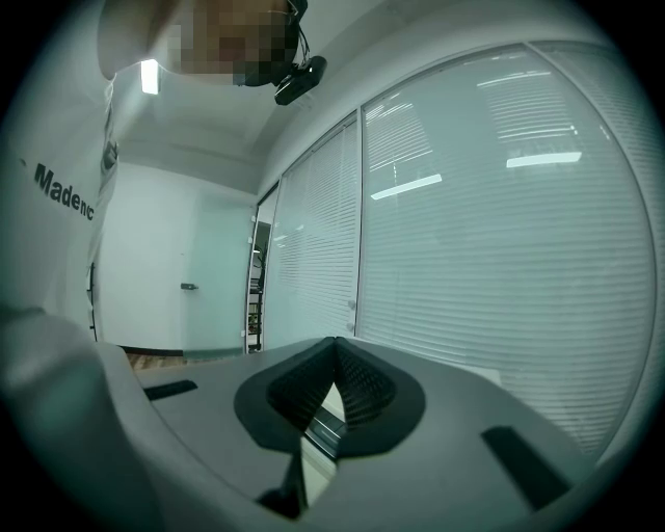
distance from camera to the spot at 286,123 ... 182 cm.
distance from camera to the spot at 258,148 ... 221 cm.
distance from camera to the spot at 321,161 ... 100 cm.
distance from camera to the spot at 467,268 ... 36 cm.
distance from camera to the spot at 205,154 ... 166 cm.
